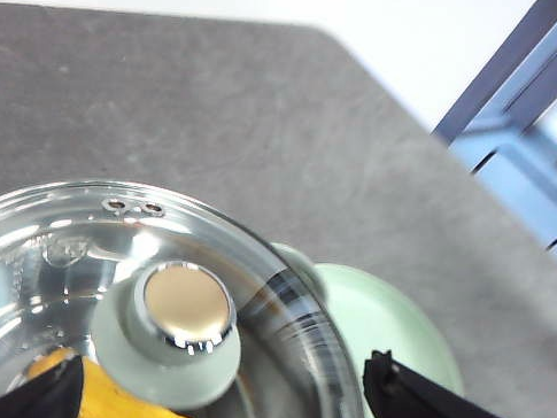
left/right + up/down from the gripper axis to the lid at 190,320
1.5 centimetres left and 2.7 centimetres down
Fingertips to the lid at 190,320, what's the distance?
approx. 8.7 centimetres
